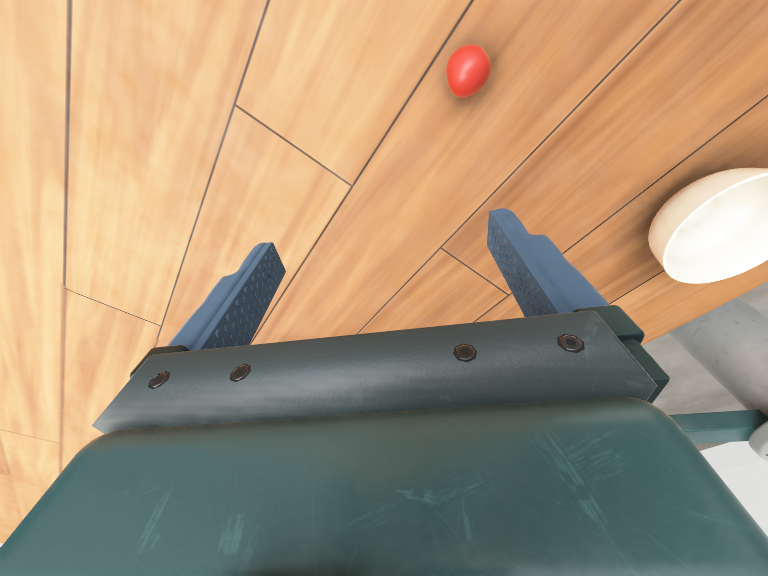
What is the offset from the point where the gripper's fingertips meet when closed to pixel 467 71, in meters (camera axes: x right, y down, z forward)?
(0.068, -0.146, 0.072)

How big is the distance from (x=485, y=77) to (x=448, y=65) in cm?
3.2

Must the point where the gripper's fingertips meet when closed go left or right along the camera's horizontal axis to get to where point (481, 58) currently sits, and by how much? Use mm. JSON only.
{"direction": "right", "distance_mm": 78}

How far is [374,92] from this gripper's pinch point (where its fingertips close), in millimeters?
190

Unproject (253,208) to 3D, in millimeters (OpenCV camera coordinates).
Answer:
(-152, -92, 331)

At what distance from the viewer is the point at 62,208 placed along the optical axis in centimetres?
33.6

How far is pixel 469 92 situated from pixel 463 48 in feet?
0.10

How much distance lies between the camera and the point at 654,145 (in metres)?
0.28

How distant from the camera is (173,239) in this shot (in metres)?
0.36

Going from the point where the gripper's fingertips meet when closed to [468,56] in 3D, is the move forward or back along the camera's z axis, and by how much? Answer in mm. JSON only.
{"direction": "forward", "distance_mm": 69}

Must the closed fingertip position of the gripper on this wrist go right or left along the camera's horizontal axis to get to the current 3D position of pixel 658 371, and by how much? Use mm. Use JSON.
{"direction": "right", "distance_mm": 63}

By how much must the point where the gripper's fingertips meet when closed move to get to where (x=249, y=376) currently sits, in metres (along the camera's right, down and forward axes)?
(-0.028, 0.043, -0.087)

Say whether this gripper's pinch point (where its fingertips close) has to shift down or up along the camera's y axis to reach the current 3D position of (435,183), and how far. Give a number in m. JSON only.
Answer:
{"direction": "up", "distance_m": 0.090}

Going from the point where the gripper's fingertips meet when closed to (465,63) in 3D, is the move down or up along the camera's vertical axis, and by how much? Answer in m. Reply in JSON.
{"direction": "up", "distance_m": 0.151}

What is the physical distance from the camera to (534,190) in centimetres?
31.3

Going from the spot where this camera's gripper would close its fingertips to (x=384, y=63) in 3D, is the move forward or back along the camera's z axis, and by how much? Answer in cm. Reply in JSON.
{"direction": "forward", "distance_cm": 9.7}

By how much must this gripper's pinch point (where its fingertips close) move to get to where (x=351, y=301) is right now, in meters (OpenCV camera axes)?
(-0.045, 0.043, 0.266)

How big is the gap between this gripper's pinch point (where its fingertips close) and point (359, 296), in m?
0.26

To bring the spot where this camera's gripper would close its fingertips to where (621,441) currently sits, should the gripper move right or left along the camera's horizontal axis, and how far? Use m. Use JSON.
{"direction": "right", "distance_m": 0.037}

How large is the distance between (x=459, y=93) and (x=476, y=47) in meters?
0.03
